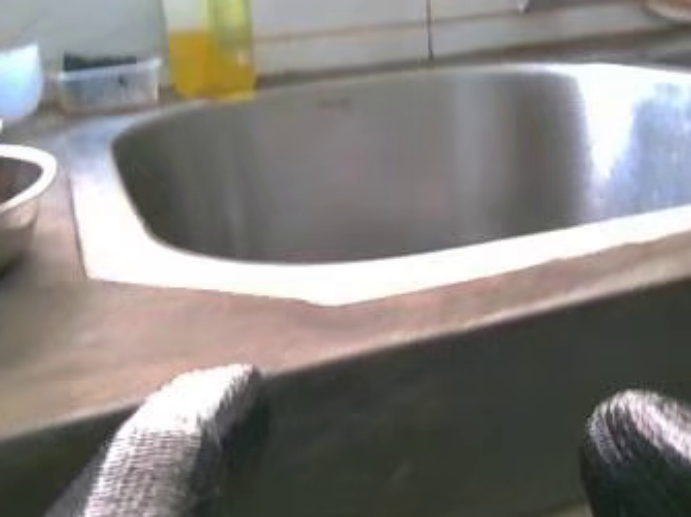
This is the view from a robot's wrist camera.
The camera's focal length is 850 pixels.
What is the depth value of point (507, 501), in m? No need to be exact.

0.26

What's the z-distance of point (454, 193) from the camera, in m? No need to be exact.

0.78

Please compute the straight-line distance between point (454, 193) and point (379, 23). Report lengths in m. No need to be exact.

0.17

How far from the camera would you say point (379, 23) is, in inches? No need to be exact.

31

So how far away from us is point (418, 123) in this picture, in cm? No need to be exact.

76

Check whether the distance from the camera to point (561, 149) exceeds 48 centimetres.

yes

